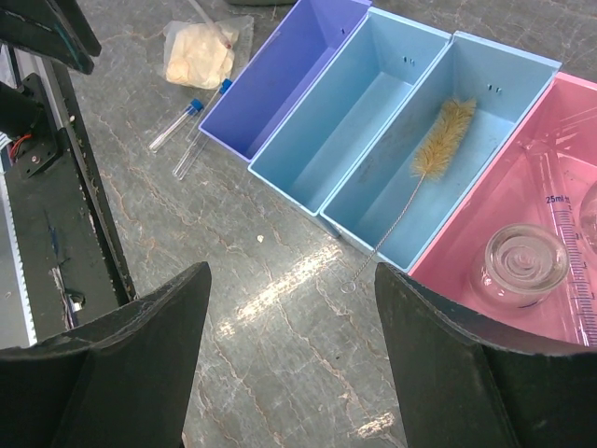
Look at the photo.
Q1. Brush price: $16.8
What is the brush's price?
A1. The brush's price is $16.8.

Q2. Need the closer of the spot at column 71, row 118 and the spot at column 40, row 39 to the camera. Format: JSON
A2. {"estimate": "spot at column 40, row 39"}

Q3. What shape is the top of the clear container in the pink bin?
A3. The top of the clear container is round.

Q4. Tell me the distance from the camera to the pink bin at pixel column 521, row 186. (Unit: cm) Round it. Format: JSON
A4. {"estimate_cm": 28}

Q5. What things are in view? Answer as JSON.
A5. ["purple bin", "two blue bins", "pink bin", "bristle brush", "clear glass container", "clear ruler", "blue-capped tubes", "plastic bag with tan contents", "black gripper fingers"]

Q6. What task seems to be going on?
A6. Sorting lab supplies into bins

